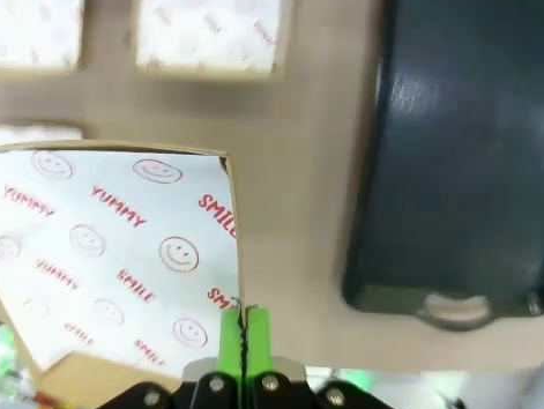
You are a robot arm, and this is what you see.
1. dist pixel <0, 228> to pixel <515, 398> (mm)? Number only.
2257
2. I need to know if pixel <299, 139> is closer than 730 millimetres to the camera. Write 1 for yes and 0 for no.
1
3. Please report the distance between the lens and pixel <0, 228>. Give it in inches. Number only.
5.8
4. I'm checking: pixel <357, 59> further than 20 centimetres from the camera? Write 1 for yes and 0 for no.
1
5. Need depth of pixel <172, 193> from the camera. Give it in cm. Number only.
13.5
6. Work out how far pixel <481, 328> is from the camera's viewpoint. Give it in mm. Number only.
465
